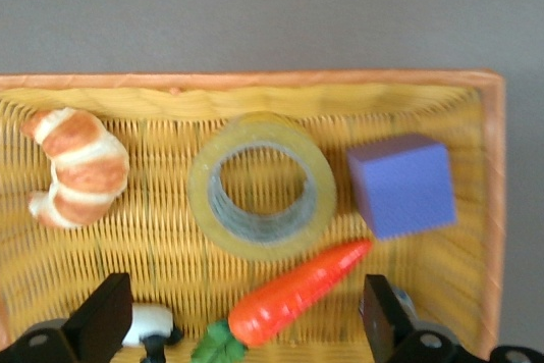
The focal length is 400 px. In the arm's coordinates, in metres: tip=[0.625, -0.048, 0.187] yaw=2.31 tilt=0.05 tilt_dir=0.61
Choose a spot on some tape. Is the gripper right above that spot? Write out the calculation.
Tape: at (281, 235)
Spot straight below the gripper: (261, 190)
Gap right in the image ≈ 0.016 m
Gap up in the image ≈ -0.028 m
Image right, in the arm's axes = (cos(yaw), sin(yaw)) = (cos(2.31), sin(2.31)) = (-0.674, 0.739)
Image up, in the arm's axes = (-sin(yaw), cos(yaw)) = (-0.739, -0.674)
Move = gap right · image right + gap up · image up = 0.016 · (-0.674, 0.739) + (-0.028) · (-0.739, -0.674) = (0.010, 0.031) m
Target = tip + move = (0.625, -0.048) + (0.010, 0.031) = (0.635, -0.017) m
Length of the move = √(0.010² + 0.031²) = 0.033 m
Lined up (within 0.02 m)? 0.033 ≥ 0.02, so no
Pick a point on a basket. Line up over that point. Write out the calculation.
Basket: at (37, 271)
Spot straight below the gripper: (261, 190)
Gap right in the image ≈ -0.197 m
Gap up in the image ≈ -0.066 m
Image right, in the arm's axes = (cos(yaw), sin(yaw)) = (cos(2.31), sin(2.31)) = (-0.674, 0.739)
Image up, in the arm's axes = (-sin(yaw), cos(yaw)) = (-0.739, -0.674)
Move = gap right · image right + gap up · image up = -0.197 · (-0.674, 0.739) + (-0.066) · (-0.739, -0.674) = (0.182, -0.101) m
Target = tip + move = (0.625, -0.048) + (0.182, -0.101) = (0.807, -0.149) m
Length of the move = √(0.182² + (-0.101)²) = 0.208 m
Lined up before the move (within 0.02 m)? 0.208 ≥ 0.02, so no
